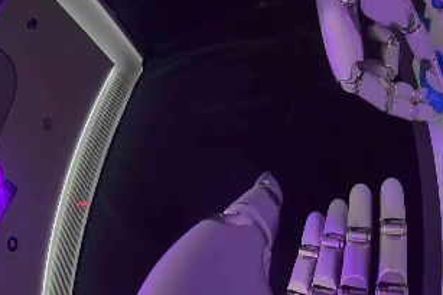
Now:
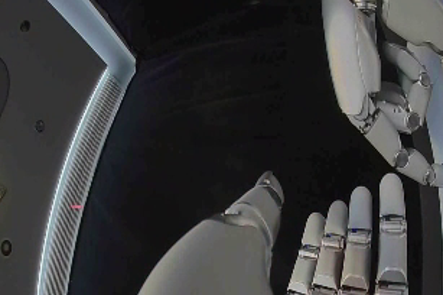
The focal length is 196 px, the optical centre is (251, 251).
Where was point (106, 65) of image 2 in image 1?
[113, 64]
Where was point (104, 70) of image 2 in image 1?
[111, 68]
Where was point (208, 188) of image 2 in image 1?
[215, 189]
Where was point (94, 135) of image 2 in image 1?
[101, 133]
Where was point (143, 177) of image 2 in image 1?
[150, 176]
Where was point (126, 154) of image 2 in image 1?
[132, 153]
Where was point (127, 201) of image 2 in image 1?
[134, 200]
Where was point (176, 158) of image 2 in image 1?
[183, 158]
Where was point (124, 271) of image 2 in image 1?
[131, 269]
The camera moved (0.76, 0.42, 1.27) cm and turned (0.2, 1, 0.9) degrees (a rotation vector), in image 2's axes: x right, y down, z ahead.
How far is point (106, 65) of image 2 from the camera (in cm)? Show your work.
Match in image 1: (113, 64)
Lens distortion: too large to triangulate
Depth ≈ 92.5 cm
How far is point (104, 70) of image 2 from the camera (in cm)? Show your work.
Match in image 1: (111, 68)
Lens distortion: too large to triangulate
Depth ≈ 92.3 cm
